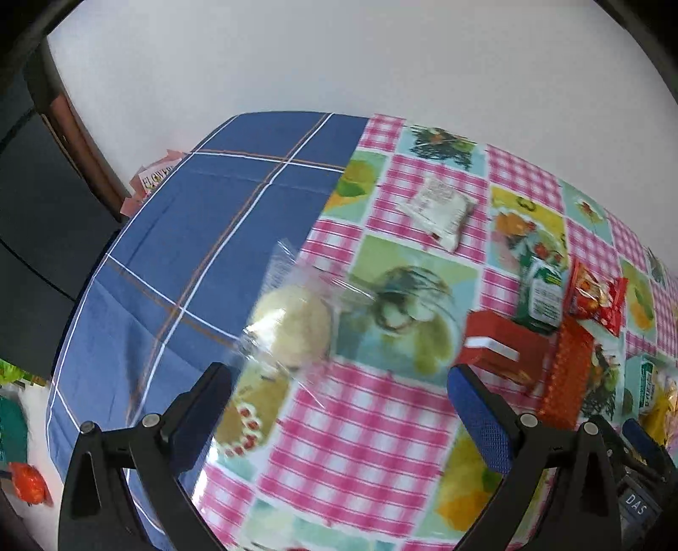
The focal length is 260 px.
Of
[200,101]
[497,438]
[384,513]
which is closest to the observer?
[497,438]

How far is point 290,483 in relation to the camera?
153 mm

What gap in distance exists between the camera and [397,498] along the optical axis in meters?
0.144

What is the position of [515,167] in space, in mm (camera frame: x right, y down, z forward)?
(244, -171, 268)

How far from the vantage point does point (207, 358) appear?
0.200 m

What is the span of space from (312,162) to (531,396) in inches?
14.02

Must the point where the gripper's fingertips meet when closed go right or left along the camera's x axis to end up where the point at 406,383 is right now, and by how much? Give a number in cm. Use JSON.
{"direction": "right", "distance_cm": 5.2}

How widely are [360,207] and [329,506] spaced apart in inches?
10.76

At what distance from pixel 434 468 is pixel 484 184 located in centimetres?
30.3

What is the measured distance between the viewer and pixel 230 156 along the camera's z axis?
1.097 ft

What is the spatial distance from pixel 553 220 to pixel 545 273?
11.5 cm

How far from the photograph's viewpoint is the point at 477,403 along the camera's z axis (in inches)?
3.10

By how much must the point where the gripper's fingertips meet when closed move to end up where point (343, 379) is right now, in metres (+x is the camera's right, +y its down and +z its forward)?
(0.005, 0.032, 0.058)

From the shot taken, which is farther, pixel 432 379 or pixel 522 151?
pixel 522 151

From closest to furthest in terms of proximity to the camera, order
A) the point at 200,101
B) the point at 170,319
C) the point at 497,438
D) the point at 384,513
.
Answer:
the point at 497,438
the point at 384,513
the point at 170,319
the point at 200,101

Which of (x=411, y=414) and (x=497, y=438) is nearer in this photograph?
(x=497, y=438)

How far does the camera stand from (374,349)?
19.8cm

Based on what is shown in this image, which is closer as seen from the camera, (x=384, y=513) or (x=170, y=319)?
(x=384, y=513)

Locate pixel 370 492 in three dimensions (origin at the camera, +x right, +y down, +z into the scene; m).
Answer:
(0.023, 0.147, 0.148)

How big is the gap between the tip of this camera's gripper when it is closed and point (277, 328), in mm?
51

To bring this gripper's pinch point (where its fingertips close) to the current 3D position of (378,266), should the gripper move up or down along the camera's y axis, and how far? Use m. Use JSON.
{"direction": "up", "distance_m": 0.057}

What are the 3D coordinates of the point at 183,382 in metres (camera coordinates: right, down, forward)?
(-0.135, 0.080, 0.189)

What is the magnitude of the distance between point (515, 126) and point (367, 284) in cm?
32.1

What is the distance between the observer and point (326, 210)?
263 mm

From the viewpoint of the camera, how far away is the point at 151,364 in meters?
0.197

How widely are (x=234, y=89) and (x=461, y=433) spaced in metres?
0.612

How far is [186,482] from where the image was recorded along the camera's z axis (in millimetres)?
148
